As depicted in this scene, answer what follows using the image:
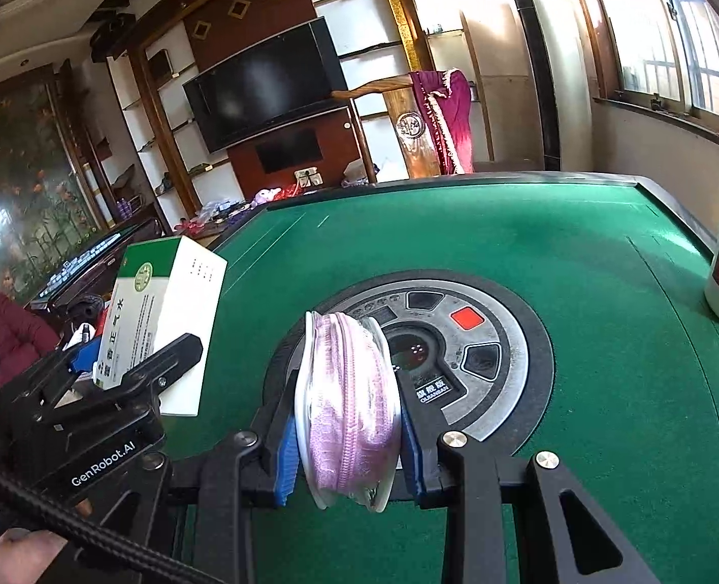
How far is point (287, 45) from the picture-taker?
59.99 inches

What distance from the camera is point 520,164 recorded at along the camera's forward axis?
1575mm

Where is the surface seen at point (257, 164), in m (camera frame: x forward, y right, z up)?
(2.217, -0.784, 0.998)

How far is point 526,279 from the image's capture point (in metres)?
0.274

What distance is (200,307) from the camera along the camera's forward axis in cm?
17.7

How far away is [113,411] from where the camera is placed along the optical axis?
10.8cm

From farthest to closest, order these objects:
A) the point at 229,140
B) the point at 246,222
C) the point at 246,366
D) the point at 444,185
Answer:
1. the point at 229,140
2. the point at 246,222
3. the point at 444,185
4. the point at 246,366

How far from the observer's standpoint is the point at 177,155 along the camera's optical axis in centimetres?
221.9

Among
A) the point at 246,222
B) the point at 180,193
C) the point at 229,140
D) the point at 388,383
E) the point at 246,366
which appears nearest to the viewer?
the point at 388,383

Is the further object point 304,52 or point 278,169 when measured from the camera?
point 278,169

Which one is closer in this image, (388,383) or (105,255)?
(388,383)

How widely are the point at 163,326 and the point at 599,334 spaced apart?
305 millimetres

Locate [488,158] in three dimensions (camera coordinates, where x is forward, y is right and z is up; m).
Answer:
(1.757, 0.823, 0.856)

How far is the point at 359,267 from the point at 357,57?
1959 millimetres

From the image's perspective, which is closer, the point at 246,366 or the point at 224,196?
the point at 246,366

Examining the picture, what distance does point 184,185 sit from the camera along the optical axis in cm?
234.7

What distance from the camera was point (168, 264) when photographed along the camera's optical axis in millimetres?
162

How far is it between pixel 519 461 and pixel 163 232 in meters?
3.128

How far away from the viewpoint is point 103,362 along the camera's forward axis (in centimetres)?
15.5

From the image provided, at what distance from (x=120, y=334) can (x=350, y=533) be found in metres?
0.184

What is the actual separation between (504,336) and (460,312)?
1.87 inches

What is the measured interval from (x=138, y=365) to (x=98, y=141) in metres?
3.674

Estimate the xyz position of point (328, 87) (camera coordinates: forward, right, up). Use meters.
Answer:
(1.688, -0.183, 1.303)
